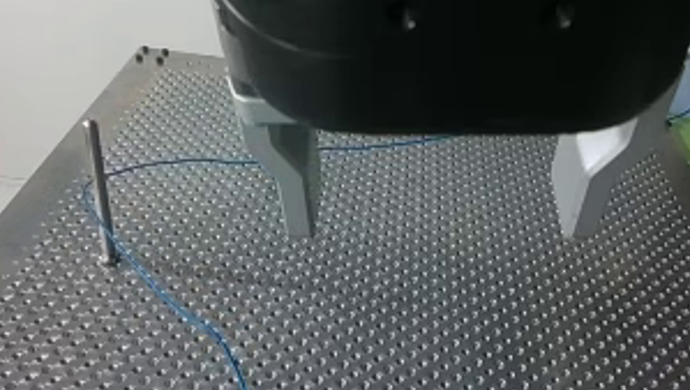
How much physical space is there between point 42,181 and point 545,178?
597mm

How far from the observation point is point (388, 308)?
0.678m

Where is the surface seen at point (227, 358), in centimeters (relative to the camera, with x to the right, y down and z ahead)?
(-10.1, 14.1, 61.6)

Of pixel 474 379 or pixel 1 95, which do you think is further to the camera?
pixel 1 95

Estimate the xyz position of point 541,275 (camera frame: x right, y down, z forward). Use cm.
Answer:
(20.8, 8.6, 73.4)

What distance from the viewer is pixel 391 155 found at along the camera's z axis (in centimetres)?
90.0

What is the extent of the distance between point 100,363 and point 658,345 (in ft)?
1.675

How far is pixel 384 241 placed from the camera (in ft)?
2.495

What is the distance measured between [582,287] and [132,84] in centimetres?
66.1

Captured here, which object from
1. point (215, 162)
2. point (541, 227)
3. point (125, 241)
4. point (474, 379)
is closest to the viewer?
point (474, 379)

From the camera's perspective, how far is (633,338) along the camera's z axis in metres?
0.670

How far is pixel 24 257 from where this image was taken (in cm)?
70.1

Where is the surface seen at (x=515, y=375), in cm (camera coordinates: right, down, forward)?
(15.3, 16.1, 62.2)

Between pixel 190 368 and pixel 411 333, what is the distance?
199 mm

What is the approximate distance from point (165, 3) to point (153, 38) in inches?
3.46

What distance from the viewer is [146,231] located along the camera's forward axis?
2.441ft

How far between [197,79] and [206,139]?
0.530 ft

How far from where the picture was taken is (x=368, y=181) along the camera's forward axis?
2.792 feet

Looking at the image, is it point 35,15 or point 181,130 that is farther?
point 35,15

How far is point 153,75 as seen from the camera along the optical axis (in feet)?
3.369

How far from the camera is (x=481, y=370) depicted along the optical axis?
0.623 metres

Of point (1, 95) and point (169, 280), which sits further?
point (1, 95)

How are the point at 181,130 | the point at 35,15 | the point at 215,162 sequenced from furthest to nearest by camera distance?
the point at 35,15 > the point at 181,130 > the point at 215,162
